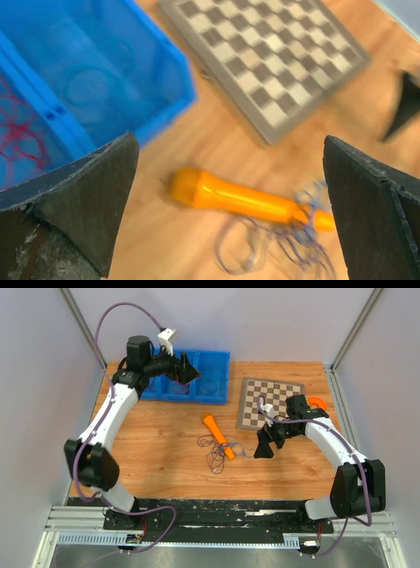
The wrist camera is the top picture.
The side-to-side move that centers the gripper on the blue bin at (163, 70) is 90 millimetres to the left.
The approach-axis offset between the TCP and the blue bin at (163, 70) is 222 millimetres.
